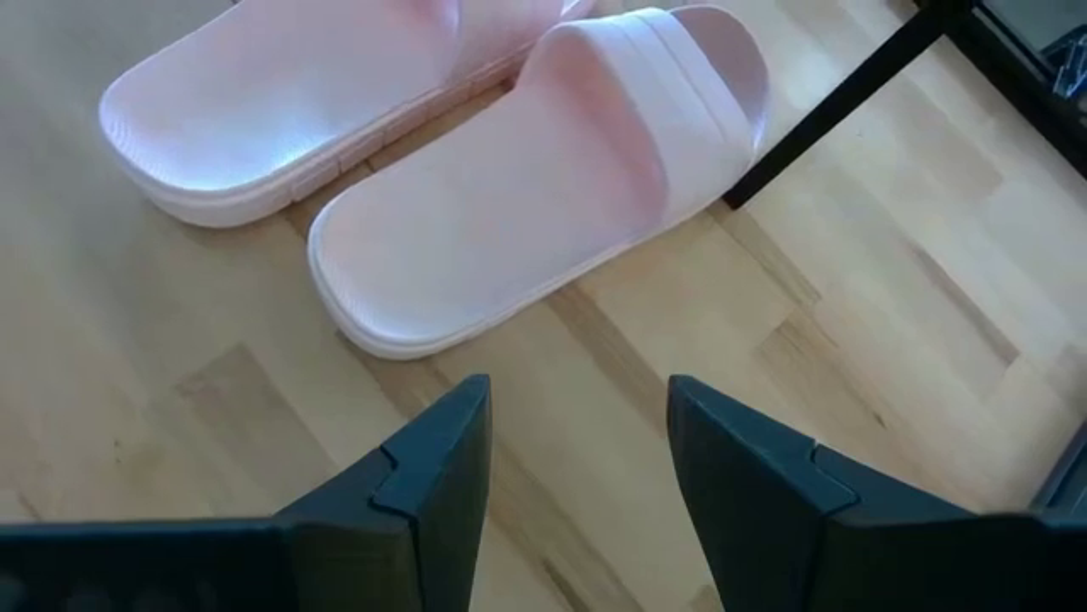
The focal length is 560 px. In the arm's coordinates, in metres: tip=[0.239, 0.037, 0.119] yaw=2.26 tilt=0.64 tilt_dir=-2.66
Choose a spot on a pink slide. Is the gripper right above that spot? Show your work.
Pink slide: at (605, 152)
Going straight down, the gripper lands at: (517, 433)
Offset right in the image ≈ 0.035 m
Offset up in the image ≈ 0.123 m
Image right, in the arm's axes = (cos(yaw), sin(yaw)) = (cos(2.26), sin(2.26)) = (-0.636, 0.772)
Image up, in the arm's axes = (-sin(yaw), cos(yaw)) = (-0.772, -0.636)
Move = offset right × image right + offset up × image up = 0.035 × (-0.636, 0.772) + 0.123 × (-0.772, -0.636) = (-0.117, -0.051) m
Target = tip + move = (0.239, 0.037) + (-0.117, -0.051) = (0.122, -0.014) m
Distance to move = √((-0.117)² + (-0.051)²) = 0.128 m
Lined up (within 0.02 m)? 0.128 ≥ 0.02, so no
